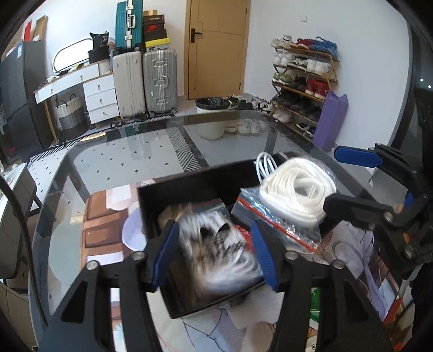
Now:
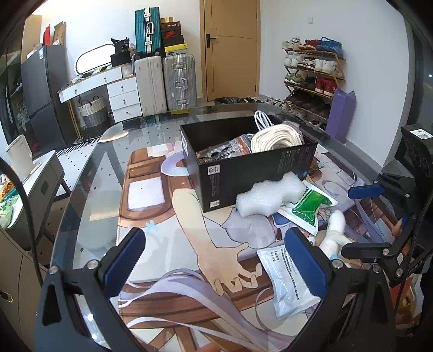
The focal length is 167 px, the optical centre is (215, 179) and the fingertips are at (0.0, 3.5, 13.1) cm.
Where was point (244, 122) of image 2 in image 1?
[239, 169]
